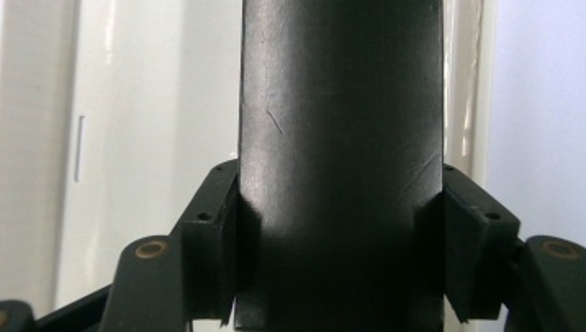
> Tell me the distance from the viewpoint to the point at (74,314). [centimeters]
6.4 cm
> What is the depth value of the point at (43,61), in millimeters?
175 mm
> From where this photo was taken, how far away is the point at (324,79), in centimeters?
8.4 cm
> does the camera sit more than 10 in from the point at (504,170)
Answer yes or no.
No
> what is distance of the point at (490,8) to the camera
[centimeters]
16.0 cm
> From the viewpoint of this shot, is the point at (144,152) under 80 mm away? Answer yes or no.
No
